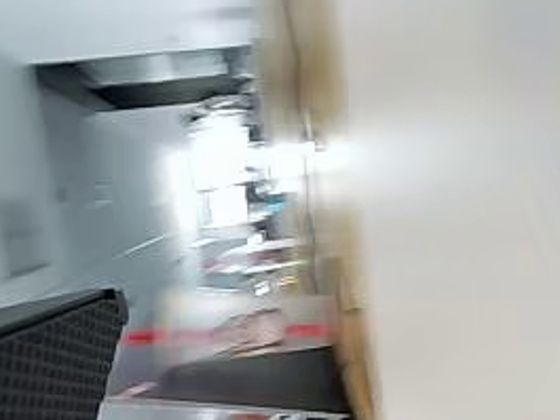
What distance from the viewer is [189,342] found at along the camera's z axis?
0.65m

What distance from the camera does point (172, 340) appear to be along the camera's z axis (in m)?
0.65

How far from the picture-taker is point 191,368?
662mm

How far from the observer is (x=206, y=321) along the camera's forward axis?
2.153ft

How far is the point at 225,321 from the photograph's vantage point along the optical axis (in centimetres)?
65.4

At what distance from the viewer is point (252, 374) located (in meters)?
0.66

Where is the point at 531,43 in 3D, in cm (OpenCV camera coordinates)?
(5.9, -3.9, 14.6)

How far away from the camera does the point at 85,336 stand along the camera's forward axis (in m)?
0.09

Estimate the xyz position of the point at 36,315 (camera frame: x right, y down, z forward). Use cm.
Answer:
(-2.9, 1.3, 8.2)

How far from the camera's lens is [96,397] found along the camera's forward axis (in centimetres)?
9.0

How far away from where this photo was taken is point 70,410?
0.08 m
